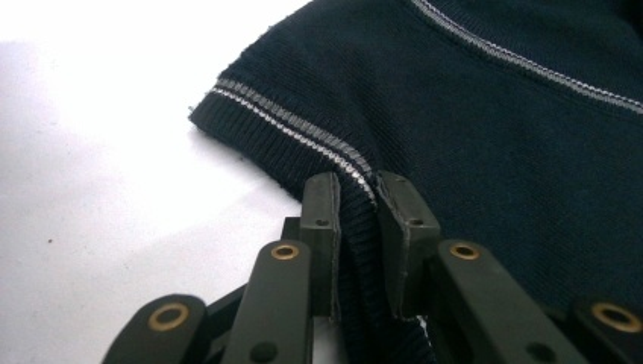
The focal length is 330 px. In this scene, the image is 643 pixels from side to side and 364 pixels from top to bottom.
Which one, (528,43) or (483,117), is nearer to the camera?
(483,117)

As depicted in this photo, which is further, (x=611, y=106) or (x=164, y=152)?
(x=611, y=106)

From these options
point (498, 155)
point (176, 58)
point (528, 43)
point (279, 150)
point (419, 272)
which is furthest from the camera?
point (528, 43)

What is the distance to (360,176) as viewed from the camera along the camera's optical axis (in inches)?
3.81

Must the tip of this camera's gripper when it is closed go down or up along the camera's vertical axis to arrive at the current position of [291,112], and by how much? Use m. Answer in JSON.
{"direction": "up", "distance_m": 0.030}

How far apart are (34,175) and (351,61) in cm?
12.1

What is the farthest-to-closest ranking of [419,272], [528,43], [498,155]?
1. [528,43]
2. [498,155]
3. [419,272]

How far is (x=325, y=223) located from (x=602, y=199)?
0.104 m

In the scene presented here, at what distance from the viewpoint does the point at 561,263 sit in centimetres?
9.9

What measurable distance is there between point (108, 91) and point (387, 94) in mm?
111

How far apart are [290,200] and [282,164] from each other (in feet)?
0.038

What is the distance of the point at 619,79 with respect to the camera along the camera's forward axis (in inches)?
6.29

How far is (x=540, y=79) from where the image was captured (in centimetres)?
15.2

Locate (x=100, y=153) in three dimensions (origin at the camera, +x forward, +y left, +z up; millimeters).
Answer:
(116, 79, 10)

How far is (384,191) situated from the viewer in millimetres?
91

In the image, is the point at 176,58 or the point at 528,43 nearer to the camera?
the point at 176,58

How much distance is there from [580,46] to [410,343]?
0.584ft

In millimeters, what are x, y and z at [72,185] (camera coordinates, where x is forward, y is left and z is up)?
(109, 84, -1)

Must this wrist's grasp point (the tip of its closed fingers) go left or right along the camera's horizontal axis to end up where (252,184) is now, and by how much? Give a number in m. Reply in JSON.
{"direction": "left", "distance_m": 0.033}

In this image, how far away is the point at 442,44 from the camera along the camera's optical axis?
0.160 m

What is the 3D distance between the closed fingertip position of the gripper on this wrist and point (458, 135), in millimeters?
51

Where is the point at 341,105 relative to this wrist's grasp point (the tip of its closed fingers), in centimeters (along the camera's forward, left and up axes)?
(0.3, 0.3, 3.4)

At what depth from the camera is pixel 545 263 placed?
0.325ft

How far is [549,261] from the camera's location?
0.099 meters

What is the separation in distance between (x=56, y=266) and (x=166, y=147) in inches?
1.94

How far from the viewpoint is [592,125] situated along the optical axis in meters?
0.139

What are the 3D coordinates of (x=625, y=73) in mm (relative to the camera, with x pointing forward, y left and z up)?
(162, -150, 54)
